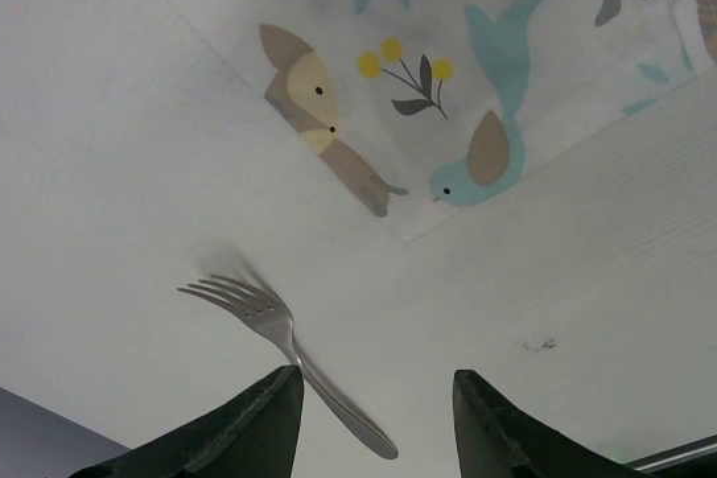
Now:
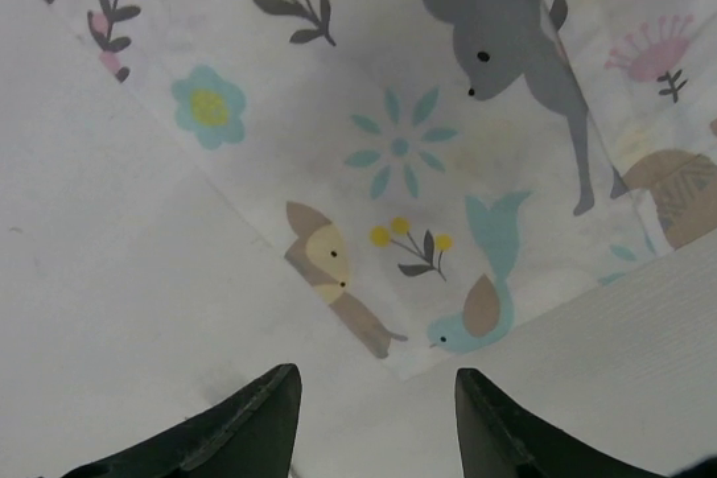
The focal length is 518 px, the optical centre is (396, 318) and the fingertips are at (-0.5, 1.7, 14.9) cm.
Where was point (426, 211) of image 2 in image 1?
[421, 28]
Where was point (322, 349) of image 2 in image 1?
[317, 209]
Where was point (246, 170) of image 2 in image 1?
out of view
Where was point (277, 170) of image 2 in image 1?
out of view
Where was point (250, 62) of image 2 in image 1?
out of view
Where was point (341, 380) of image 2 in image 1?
[340, 246]
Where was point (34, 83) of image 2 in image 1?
out of view
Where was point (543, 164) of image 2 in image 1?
out of view
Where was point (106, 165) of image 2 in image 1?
out of view
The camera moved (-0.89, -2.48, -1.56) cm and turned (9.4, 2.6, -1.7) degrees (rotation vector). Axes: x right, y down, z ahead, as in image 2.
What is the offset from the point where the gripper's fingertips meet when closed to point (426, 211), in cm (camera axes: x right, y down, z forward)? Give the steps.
Match in image 1: (421, 28)
Lens distortion: small
With the camera's turn undone = (421, 28) rotated by (-9.4, -2.6, 1.7) degrees = (403, 132)
Parallax in y = 132 - 211 = -79 px
Pixels from centre = 132 - 318 = -186 px
Depth = (focal length * move down - pixels from centre * move ahead) / parallax = (518 * (-2.48) - (-186) * (-1.56)) / (-79) = (-1284.64 - 290.16) / (-79) = -1574.8 / (-79) = 19.9 cm
Right of the camera = (x - centre x) * depth / focal length = (426 - 396) * 19.9 / 518 = 1.2 cm
Down from the camera = (y - centre y) * depth / focal length = (211 - 318) * 19.9 / 518 = -4.1 cm
From the fingertips = (right, down, depth) - fingertips = (1.2, -4.1, 19.9) - (-0.5, 1.7, 14.9) = (1.7, -5.8, 5.0) cm
Between the fingers? no
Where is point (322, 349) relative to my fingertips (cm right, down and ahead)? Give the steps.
Match in image 1: (317, 209)
Lens distortion: small
With the camera's turn undone = (317, 209) rotated by (-9.4, -2.6, 1.7) degrees = (297, 292)
Parallax in y = 292 - 349 = -57 px
Pixels from centre = 292 - 318 = -26 px
Depth = (focal length * move down - pixels from centre * move ahead) / parallax = (518 * (-2.48) - (-26) * (-1.56)) / (-57) = (-1284.64 - 40.56) / (-57) = -1325.2 / (-57) = 23.2 cm
Right of the camera = (x - centre x) * depth / focal length = (322 - 396) * 23.2 / 518 = -3.3 cm
Down from the camera = (y - centre y) * depth / focal length = (349 - 318) * 23.2 / 518 = 1.4 cm
From the fingertips = (right, down, depth) - fingertips = (-3.3, 1.4, 23.2) - (-0.5, 1.7, 14.9) = (-2.8, -0.3, 8.3) cm
Between the fingers? no
